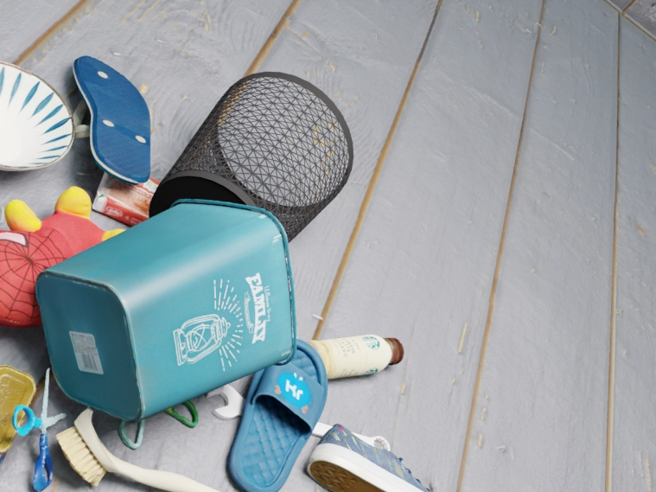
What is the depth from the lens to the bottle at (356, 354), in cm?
110.7
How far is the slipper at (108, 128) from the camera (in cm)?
110.8
